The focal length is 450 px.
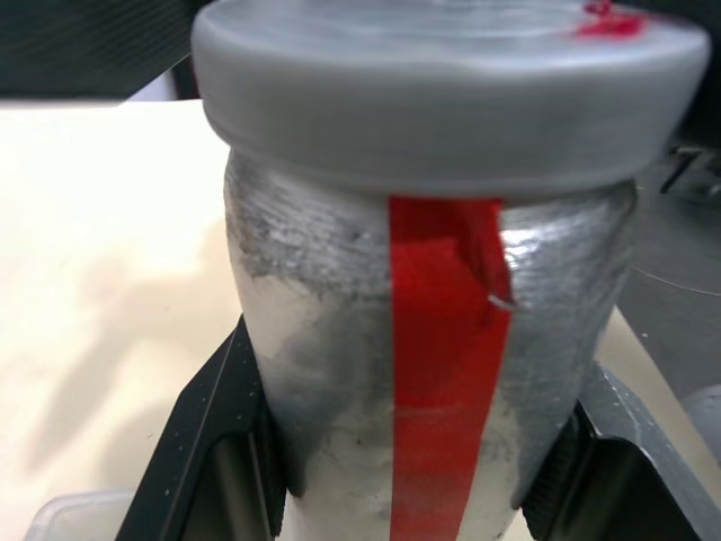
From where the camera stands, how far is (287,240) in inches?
2.11

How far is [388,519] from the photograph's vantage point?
2.55 inches

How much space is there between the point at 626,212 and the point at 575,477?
0.038 metres

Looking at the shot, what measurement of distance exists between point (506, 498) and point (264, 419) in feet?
0.124

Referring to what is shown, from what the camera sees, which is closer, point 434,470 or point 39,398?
point 434,470

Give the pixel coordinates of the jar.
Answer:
(434, 373)

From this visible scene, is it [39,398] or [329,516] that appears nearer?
[329,516]

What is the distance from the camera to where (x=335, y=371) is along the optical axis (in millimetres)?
54

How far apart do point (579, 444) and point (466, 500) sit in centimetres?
1.8

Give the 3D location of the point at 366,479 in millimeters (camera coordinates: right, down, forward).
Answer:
(1, 29, 61)

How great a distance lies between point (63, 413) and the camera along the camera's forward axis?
252 millimetres

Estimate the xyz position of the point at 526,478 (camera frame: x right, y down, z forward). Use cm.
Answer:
(2.5, 3.1, 6.5)

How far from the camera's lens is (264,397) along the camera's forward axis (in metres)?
0.066

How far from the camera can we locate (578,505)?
0.212 feet

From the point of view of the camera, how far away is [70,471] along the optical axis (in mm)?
227

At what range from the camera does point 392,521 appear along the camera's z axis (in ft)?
0.213

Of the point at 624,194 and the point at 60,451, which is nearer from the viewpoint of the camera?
the point at 624,194

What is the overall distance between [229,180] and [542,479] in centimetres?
6.4
